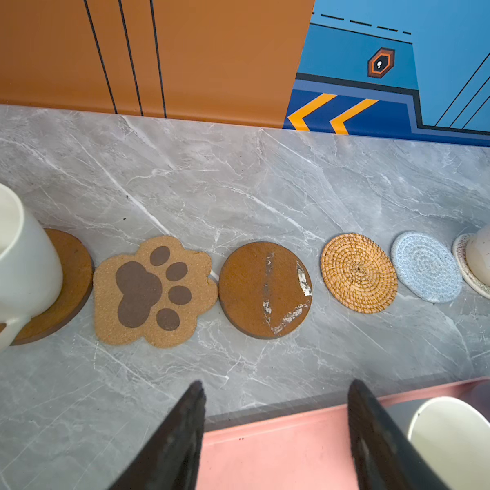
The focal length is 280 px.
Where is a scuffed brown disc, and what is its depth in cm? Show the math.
Pixel: (264, 288)
Edges: (265, 241), (265, 339)
Apparent size = 339 - 241 = 98 px
True size ~ 11.0 cm
Depth = focal length * true size / apparent size = 280 * 11.0 / 98 = 31.4 cm
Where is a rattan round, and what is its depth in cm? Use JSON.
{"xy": [358, 274], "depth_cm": 35.9}
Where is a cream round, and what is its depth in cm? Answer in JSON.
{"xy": [461, 260], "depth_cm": 41.0}
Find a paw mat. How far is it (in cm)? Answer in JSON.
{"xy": [154, 292], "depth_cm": 29.0}
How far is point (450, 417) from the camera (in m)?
0.212
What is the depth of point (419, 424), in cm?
22.7
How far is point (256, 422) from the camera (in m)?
0.259
